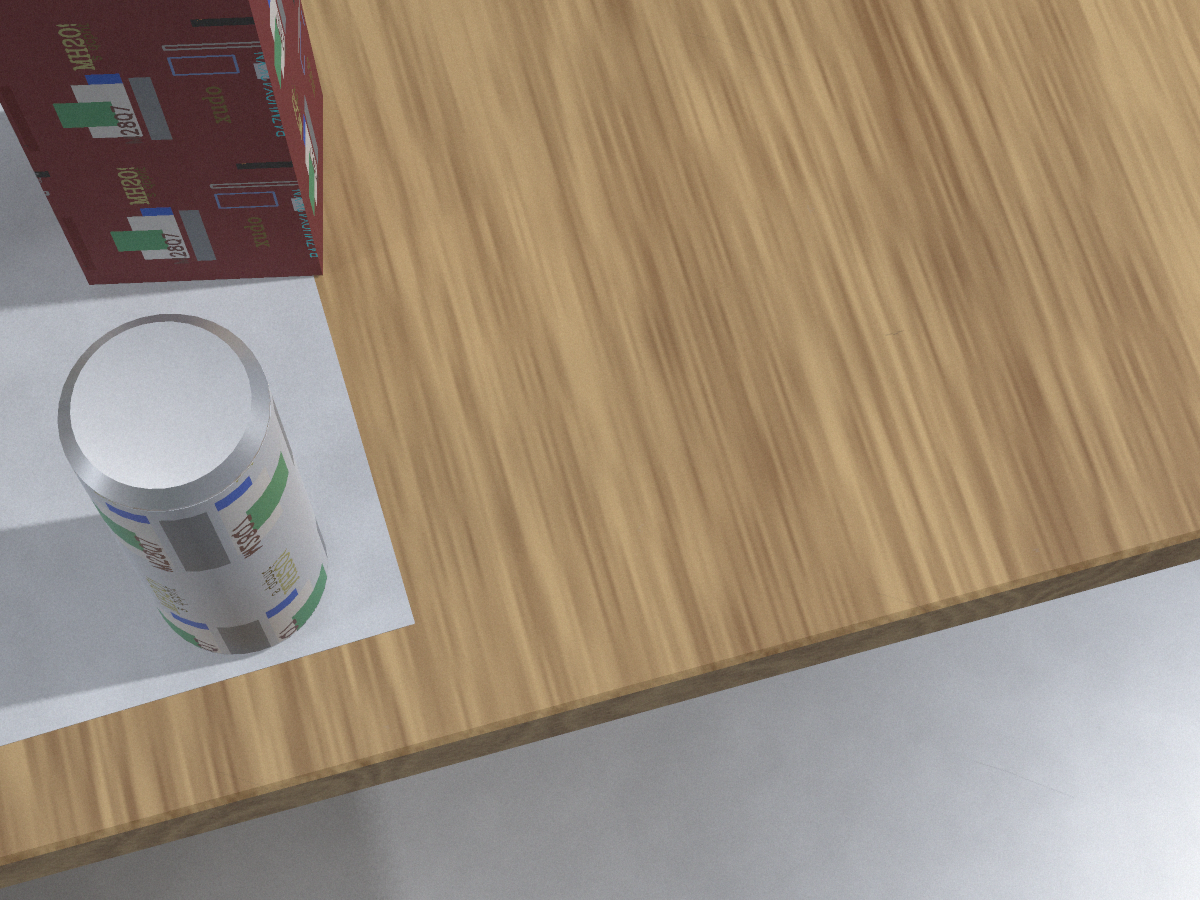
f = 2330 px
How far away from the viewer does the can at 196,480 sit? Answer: 56.9 centimetres
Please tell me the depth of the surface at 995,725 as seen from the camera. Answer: 145.4 centimetres
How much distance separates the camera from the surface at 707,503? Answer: 70.9 centimetres
